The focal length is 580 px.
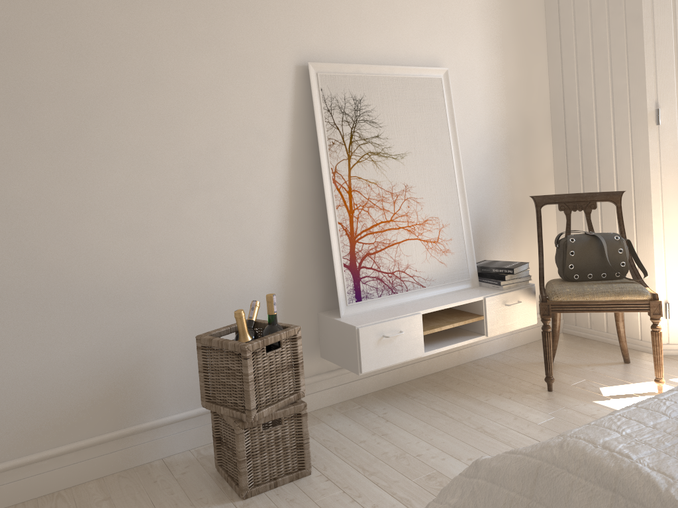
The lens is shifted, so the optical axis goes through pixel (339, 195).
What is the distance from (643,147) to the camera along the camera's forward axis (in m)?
3.11

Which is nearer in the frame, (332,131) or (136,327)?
(136,327)

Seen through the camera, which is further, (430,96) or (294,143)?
(430,96)

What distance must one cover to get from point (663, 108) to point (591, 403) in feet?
5.14

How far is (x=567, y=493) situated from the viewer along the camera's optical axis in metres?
1.14

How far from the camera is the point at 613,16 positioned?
10.5 feet

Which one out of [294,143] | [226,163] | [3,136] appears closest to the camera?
[3,136]

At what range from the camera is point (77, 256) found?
2.19m

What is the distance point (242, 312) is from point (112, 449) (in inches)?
32.1

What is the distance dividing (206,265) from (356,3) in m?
1.44

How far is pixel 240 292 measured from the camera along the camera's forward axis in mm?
2532

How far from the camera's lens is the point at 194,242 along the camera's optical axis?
95.6 inches

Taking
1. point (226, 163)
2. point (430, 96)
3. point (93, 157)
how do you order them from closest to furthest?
point (93, 157) → point (226, 163) → point (430, 96)

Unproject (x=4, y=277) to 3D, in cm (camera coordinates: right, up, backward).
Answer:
(-118, -29, -207)

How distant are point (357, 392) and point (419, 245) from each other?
777 millimetres

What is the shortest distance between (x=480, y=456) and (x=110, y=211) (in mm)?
1683

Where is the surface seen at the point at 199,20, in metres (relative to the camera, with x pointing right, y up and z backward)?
(-0.58, 0.73, -2.44)

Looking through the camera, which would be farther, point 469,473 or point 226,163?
point 226,163

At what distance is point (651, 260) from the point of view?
312 cm

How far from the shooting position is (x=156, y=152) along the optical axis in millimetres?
2345

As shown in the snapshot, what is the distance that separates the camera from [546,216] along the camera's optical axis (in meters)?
3.57

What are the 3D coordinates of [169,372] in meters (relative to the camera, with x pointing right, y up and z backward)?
(-0.69, -0.72, -2.37)

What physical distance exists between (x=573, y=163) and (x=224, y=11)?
2211mm
